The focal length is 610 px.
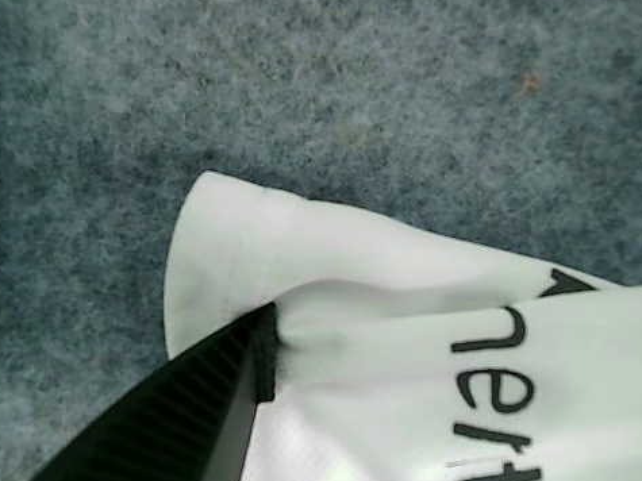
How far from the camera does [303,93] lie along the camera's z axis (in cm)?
11.2

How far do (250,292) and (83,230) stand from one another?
0.035 m

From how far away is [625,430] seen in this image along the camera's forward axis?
0.114 meters

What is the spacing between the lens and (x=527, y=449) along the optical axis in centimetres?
11.7

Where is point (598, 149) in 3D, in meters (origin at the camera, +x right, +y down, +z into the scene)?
(0.050, -0.017, 0.113)

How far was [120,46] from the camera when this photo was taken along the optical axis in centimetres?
11.1

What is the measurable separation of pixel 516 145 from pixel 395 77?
2.5cm

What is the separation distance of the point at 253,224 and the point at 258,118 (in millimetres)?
20

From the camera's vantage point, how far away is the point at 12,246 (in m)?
0.120

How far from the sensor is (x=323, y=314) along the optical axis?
0.118 meters

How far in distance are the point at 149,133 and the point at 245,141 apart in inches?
0.72

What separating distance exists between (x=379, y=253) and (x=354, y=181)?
14 mm

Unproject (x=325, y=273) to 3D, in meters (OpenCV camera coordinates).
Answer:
(0.001, 0.006, 0.117)

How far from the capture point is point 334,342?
0.385 feet

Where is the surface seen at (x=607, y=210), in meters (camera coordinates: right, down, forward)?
(0.053, -0.006, 0.115)

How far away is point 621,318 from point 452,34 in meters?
0.060

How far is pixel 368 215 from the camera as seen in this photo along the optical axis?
0.115 metres

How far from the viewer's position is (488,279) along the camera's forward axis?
4.54 inches
